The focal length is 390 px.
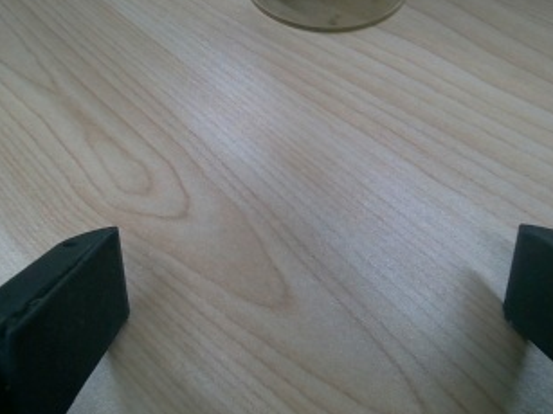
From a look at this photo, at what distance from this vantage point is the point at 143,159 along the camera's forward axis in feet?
0.382

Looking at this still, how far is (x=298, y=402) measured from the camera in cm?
8.7

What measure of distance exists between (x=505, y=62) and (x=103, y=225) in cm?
14.0

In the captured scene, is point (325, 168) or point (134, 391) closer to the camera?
point (134, 391)

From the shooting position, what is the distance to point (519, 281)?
78 mm

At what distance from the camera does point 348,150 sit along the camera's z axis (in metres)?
0.117

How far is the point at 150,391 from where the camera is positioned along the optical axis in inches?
3.45

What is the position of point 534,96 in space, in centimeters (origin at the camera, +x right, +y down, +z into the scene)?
(8.4, -3.6, 12.6)

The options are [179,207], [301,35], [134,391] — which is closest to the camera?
[134,391]

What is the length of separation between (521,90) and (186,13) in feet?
0.395

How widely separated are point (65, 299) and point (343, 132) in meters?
0.088

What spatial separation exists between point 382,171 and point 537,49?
79 mm

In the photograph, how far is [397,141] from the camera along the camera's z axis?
0.389ft

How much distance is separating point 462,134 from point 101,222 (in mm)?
109

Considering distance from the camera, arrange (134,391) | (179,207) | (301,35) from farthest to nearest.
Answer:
(301,35)
(179,207)
(134,391)

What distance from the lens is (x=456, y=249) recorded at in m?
0.103

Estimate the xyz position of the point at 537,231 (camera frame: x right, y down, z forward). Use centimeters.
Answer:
(5.1, 0.5, 7.6)

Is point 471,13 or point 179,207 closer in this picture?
point 179,207

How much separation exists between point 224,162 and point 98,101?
4.9 centimetres

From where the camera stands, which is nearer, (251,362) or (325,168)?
(251,362)

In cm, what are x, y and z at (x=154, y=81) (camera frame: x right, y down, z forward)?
(-4.1, -4.2, 13.1)

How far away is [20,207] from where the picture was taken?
10.9 cm

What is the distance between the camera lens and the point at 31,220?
107mm
